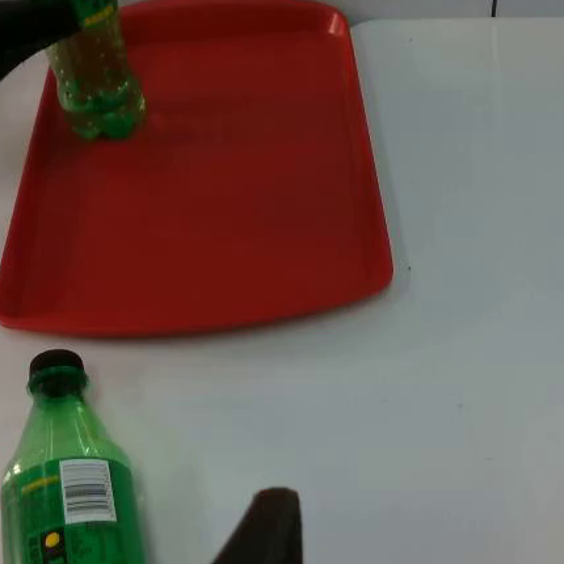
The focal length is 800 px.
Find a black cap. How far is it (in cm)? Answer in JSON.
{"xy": [55, 358], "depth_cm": 44.4}
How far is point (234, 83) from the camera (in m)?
0.679
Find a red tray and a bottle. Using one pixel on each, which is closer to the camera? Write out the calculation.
Red tray: pixel (236, 214), depth ~ 57.3 cm
Bottle: pixel (70, 516), depth ~ 37.2 cm
Comparison: 37.2 < 57.3
Closer: bottle
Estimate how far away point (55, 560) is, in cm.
35.7
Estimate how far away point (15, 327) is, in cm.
49.9
